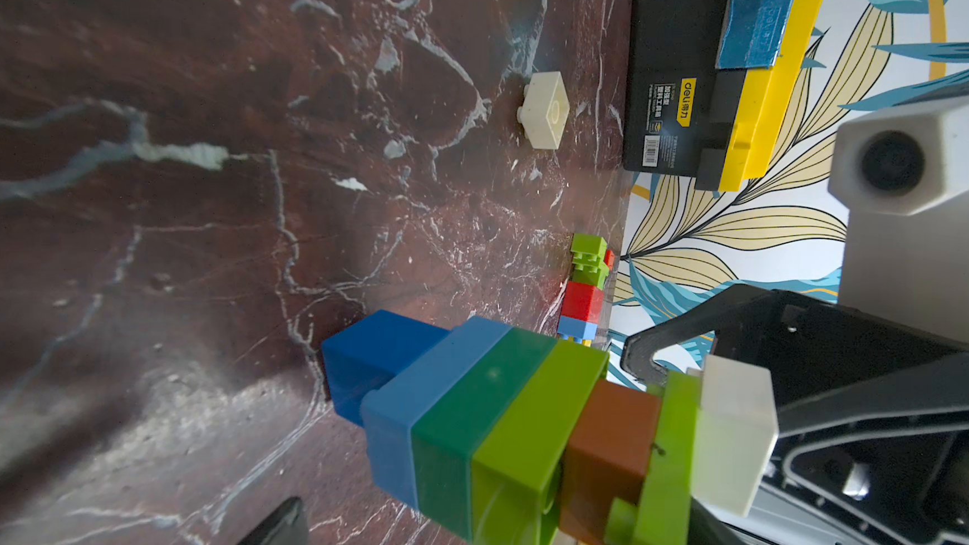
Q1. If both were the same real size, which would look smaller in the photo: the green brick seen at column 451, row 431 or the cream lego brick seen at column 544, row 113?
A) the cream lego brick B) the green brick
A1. A) the cream lego brick

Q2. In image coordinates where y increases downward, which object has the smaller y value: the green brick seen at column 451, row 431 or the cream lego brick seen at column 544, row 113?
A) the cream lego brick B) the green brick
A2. A) the cream lego brick

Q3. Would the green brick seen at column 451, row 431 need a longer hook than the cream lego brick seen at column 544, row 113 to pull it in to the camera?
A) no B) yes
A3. A) no

